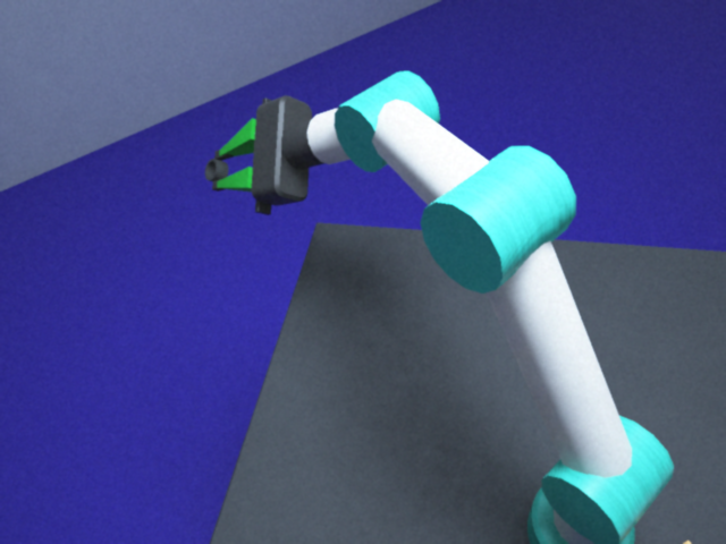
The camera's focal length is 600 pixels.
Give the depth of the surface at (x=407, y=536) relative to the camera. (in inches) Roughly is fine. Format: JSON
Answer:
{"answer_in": 19}
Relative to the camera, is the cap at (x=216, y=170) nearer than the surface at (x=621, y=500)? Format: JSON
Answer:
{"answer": false}
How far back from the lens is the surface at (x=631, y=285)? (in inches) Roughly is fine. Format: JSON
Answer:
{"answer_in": 25}
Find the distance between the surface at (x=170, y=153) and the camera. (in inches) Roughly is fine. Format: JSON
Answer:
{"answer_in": 88}
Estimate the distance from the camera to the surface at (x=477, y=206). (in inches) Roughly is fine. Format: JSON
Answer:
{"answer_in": 12}
